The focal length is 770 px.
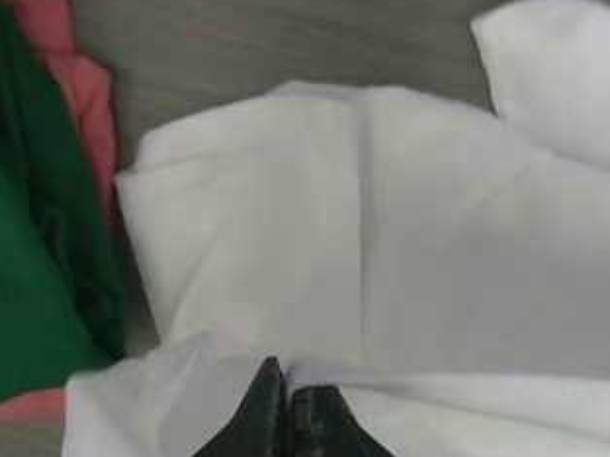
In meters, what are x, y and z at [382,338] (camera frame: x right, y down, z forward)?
(0.038, 0.055, 0.379)

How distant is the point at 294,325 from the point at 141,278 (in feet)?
0.27

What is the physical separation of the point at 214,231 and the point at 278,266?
0.04 meters

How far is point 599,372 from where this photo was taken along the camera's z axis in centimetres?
35.0

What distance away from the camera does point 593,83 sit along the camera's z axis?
1.144 feet

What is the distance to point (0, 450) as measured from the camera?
41.5cm

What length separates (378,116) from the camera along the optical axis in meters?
0.37

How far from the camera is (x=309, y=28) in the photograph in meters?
0.37

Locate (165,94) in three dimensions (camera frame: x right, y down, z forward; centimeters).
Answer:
(-6.8, -6.4, 38.1)

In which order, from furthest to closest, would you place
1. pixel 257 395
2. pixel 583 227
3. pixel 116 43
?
pixel 116 43 → pixel 583 227 → pixel 257 395

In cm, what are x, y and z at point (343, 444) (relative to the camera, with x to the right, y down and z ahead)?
(0.5, 2.9, 10.1)

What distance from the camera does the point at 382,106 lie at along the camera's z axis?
1.202ft

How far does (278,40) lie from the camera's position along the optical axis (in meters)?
0.37

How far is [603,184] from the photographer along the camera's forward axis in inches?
13.36

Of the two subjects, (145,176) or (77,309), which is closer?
(77,309)

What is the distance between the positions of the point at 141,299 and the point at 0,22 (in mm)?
146

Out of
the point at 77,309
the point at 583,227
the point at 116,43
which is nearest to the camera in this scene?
the point at 77,309

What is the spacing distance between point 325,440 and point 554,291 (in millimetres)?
285

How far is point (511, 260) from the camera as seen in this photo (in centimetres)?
36.5

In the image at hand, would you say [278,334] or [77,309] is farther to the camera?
[278,334]

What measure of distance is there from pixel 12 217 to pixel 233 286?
0.11 metres
